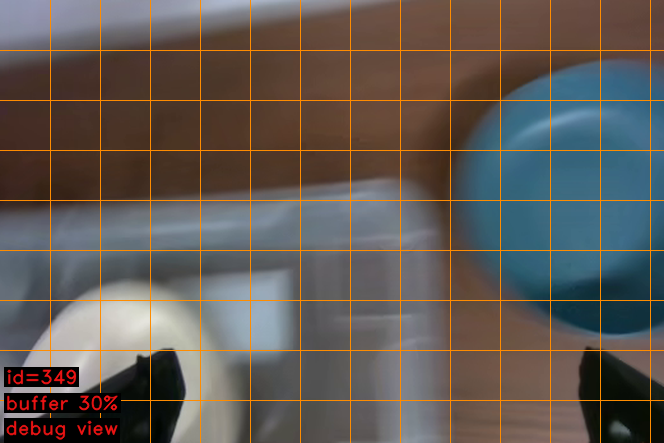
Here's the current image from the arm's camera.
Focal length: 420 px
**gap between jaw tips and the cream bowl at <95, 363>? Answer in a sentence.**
From the end effector fingertips to the cream bowl at <95, 363> it is 400 mm.

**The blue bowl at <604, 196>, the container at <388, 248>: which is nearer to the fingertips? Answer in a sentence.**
Looking at the blue bowl at <604, 196> and the container at <388, 248>, the one closer to the robot's fingers is the container.

